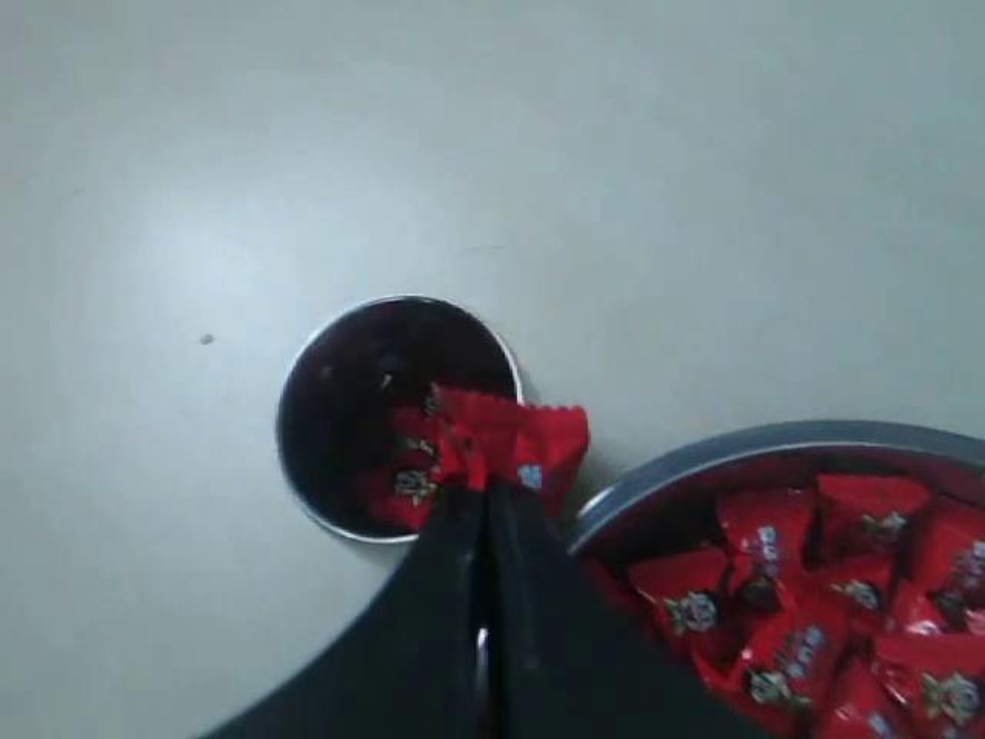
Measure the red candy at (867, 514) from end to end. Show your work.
Actual span ≈ 2.6 cm
Edges: (822, 517), (917, 512)
Apparent span = √((917 - 822)² + (517 - 512)²) = 95 px
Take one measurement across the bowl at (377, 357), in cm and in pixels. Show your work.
Actual span ≈ 6.6 cm
Edges: (305, 511), (462, 309)
Apparent span = √((462 - 305)² + (511 - 309)²) = 256 px
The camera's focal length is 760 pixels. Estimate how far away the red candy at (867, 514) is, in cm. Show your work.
Distance = focal length · actual span / apparent span = 760 · 2.6 / 95 = 20.8 cm
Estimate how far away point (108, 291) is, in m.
0.32
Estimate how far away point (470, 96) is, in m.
0.33
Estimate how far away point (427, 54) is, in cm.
33.8
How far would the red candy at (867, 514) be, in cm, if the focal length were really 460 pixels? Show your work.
Distance = focal length · actual span / apparent span = 460 · 2.6 / 95 = 12.6 cm
